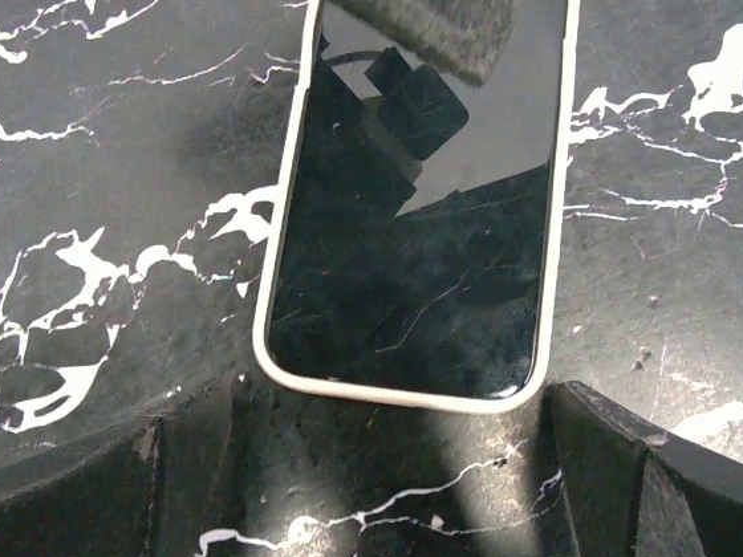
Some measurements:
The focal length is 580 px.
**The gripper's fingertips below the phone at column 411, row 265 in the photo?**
Yes.

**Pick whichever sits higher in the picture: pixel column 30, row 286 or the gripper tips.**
Pixel column 30, row 286.

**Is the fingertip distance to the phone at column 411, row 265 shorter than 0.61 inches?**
No.

